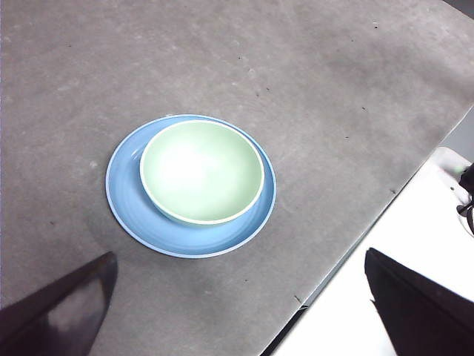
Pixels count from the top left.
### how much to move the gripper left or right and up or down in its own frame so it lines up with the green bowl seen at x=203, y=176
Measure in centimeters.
5.2 cm to the left and 7.8 cm down

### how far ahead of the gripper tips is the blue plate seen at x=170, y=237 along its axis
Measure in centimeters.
approximately 22.7 cm

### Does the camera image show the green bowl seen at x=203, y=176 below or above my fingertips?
above

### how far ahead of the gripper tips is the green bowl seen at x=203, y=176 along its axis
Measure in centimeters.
approximately 30.2 cm

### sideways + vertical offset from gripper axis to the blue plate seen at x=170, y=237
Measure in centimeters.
8.2 cm to the left and 12.5 cm down

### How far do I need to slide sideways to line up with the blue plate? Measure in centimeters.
8.2 cm to the left

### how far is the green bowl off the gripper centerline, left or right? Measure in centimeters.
5.2 cm to the left

